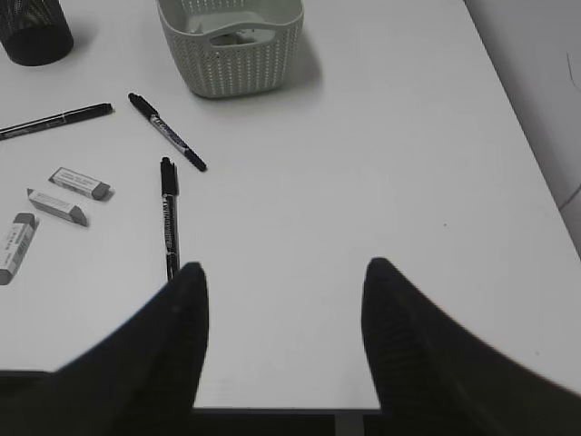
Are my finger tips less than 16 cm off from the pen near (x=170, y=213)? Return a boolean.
False
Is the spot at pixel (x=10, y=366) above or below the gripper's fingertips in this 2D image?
Below
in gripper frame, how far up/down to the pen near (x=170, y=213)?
10.7 cm down
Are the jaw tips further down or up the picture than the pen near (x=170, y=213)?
Down
